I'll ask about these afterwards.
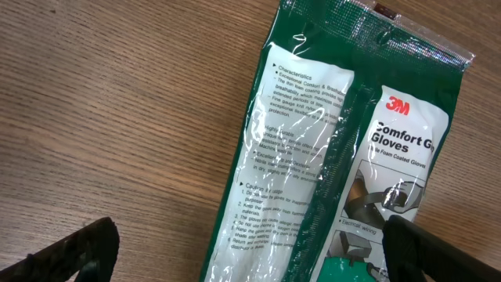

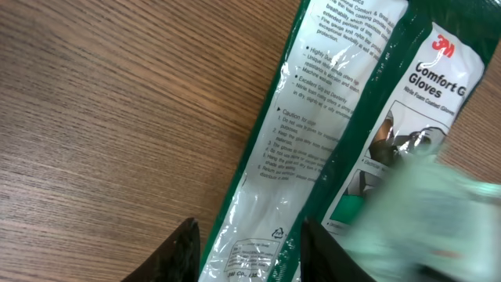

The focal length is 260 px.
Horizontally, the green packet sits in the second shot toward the right.
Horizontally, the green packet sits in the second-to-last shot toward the right.
